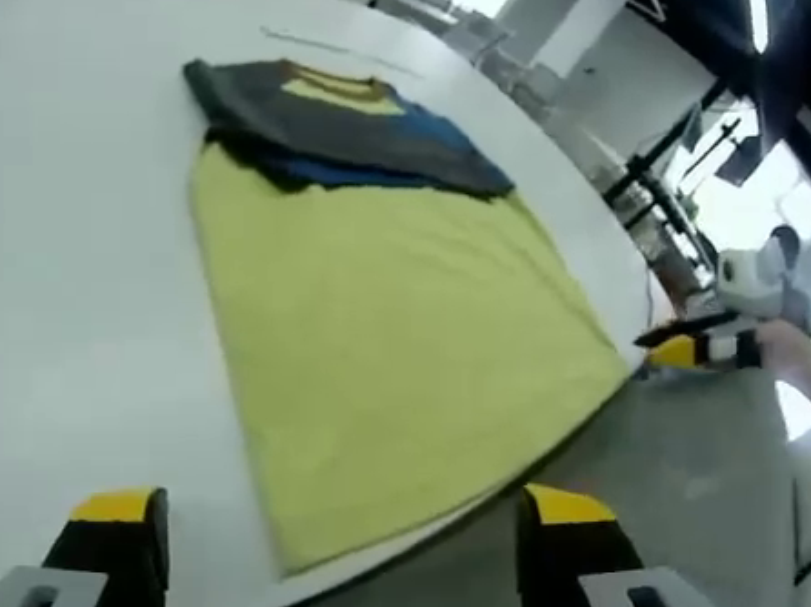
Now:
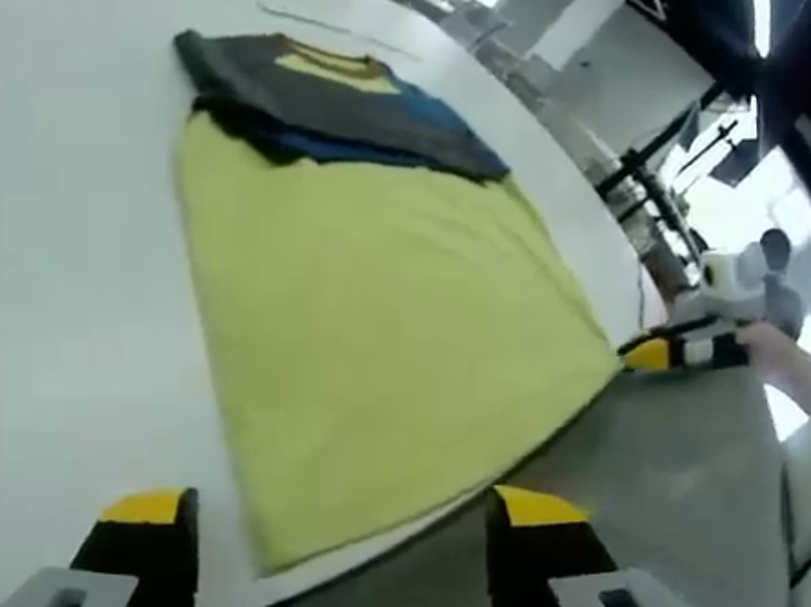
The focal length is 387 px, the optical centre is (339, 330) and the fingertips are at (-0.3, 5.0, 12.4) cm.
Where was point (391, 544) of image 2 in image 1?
[403, 547]
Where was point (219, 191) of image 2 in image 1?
[232, 218]
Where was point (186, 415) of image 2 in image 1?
[205, 428]
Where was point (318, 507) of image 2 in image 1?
[332, 513]
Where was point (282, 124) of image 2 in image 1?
[290, 151]
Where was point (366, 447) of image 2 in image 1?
[377, 457]
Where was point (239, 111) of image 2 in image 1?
[249, 141]
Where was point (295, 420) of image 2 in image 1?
[308, 432]
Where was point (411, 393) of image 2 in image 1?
[420, 405]
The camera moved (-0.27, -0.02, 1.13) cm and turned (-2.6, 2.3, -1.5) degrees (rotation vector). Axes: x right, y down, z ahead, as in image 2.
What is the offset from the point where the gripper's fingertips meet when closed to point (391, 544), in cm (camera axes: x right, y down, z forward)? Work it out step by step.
Same point in image 1: (403, 547)
Lens distortion: too large to triangulate
Depth by eye ≈ 14.0 cm
Right of the camera ≈ 2.1 cm
Down from the camera ≈ 8.8 cm
From the fingertips = (right, down, depth) - fingertips = (2.1, 8.8, 14.0) - (-0.3, 5.0, 12.4) = (2.4, 3.8, 1.6) cm
Between the fingers? no
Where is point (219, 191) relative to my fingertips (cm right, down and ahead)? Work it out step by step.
Same point in image 1: (232, 218)
Lens distortion: small
Without the rotation = (232, 218) rotated by (2.6, -2.3, 1.5) degrees = (217, 194)
Shift in y = 194 - 191 = 3 px, too small to triangulate
Depth by eye ≈ 18.5 cm
Right of the camera ≈ -6.3 cm
Down from the camera ≈ -7.2 cm
From the fingertips = (right, down, depth) - fingertips = (-6.3, -7.2, 18.5) - (-0.3, 5.0, 12.4) = (-6.0, -12.2, 6.1) cm
Between the fingers? no
